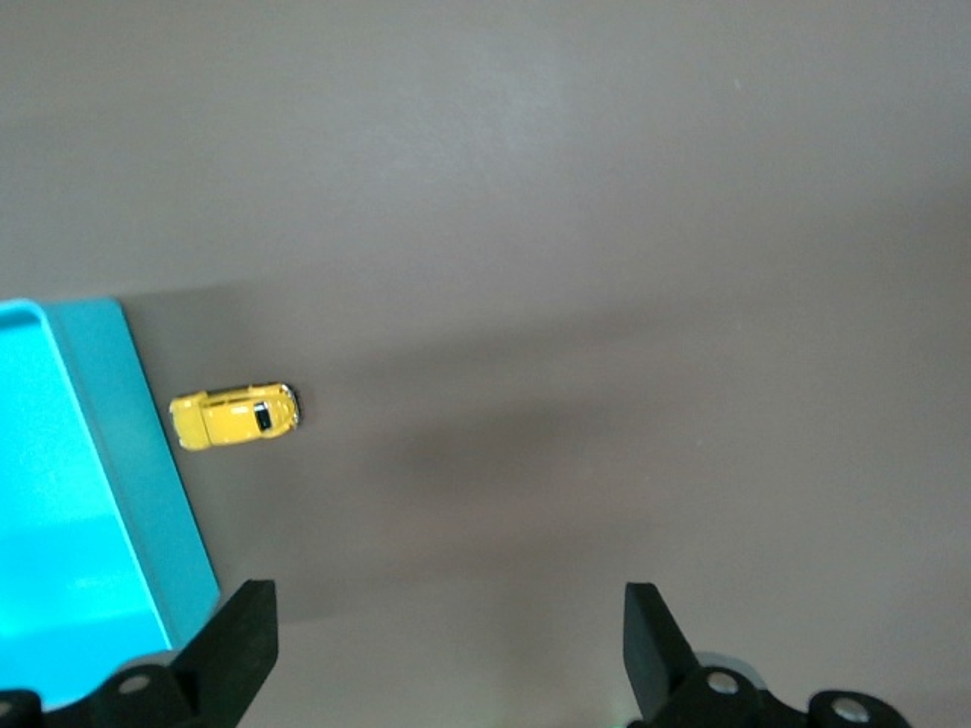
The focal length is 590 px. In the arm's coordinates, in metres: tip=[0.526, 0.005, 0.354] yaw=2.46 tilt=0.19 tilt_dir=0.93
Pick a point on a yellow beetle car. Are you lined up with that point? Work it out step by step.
Yellow beetle car: at (234, 416)
Going straight down, the gripper lands at: (474, 327)
Error right in the image: about -0.204 m
Error up in the image: about -0.063 m
Image right, in the arm's axes = (cos(yaw), sin(yaw)) = (cos(2.46), sin(2.46)) = (-0.777, 0.630)
Image up, in the arm's axes = (-sin(yaw), cos(yaw)) = (-0.630, -0.777)
Move = error right * image right + error up * image up = -0.204 * (-0.777, 0.630) + (-0.063) * (-0.630, -0.777) = (0.198, -0.080) m
New position = tip + move = (0.526, 0.005) + (0.198, -0.080) = (0.724, -0.075) m
Distance to move = sqrt(0.198^2 + (-0.080)^2) = 0.214 m
Lined up (within 0.02 m)? 0.214 >= 0.02, so no
